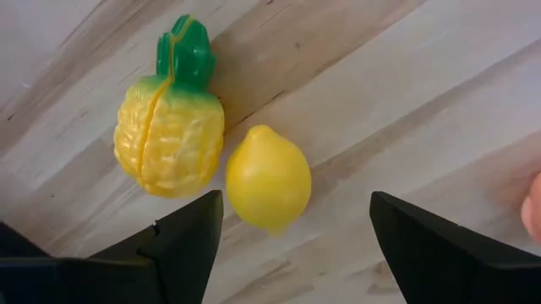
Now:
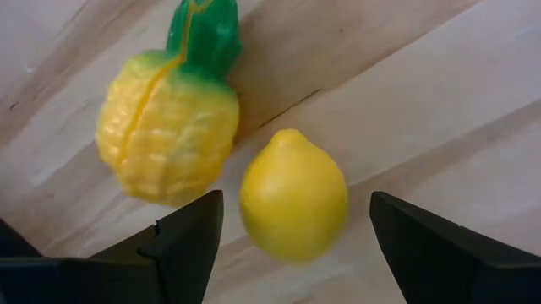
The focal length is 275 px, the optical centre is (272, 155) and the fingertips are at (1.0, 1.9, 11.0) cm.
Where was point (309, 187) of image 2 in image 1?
[278, 169]
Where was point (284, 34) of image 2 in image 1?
[251, 49]
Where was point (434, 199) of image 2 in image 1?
[378, 171]
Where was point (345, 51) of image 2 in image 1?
[301, 61]
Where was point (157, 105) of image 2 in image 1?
[160, 119]
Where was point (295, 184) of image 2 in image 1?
[267, 168]
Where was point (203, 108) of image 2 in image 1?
[195, 115]
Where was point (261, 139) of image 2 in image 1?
[241, 133]
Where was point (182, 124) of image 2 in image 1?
[181, 130]
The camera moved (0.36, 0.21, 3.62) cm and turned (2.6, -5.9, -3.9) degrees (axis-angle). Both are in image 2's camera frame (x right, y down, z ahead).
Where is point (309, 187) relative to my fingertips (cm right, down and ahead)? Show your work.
Same point in image 1: (278, 169)
Lens distortion: small
With the camera's turn undone = (278, 169) rotated by (-2.6, 5.9, 3.9) degrees = (305, 183)
Disparity in x = 305 - 309 = -4 px, too small to triangulate
Depth ≈ 11.4 cm
Right of the camera = (x - centre x) * depth / focal length = (309 - 272) * 11.4 / 275 = 1.5 cm
Down from the camera = (y - centre y) * depth / focal length = (187 - 155) * 11.4 / 275 = 1.3 cm
Offset = (right, down, depth) - fingertips = (1.5, 1.3, 11.4) - (1.0, 1.9, 11.0) = (0.5, -0.6, 0.4) cm
Would the fingertips close on that exact spot? maybe
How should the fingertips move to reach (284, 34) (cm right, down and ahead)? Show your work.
Same point in image 1: (251, 49)
Lens distortion: small
With the camera's turn undone = (251, 49) rotated by (-2.6, 5.9, 3.9) degrees = (286, 63)
Disparity in y = 63 - 34 = 29 px
Pixels from centre = 63 - 155 = -92 px
Depth = (focal length * move down - pixels from centre * move ahead) / disparity = (275 * 0.21 - (-92) * 3.62) / 29 = (57.75 - (-333.04)) / 29 = 390.79 / 29 = 13.5 cm
Right of the camera = (x - centre x) * depth / focal length = (284 - 272) * 13.5 / 275 = 0.6 cm
Down from the camera = (y - centre y) * depth / focal length = (34 - 155) * 13.5 / 275 = -5.9 cm
Offset = (right, down, depth) - fingertips = (0.6, -5.9, 13.5) - (1.0, 1.9, 11.0) = (-0.4, -7.8, 2.5) cm
Would the fingertips close on that exact spot? no
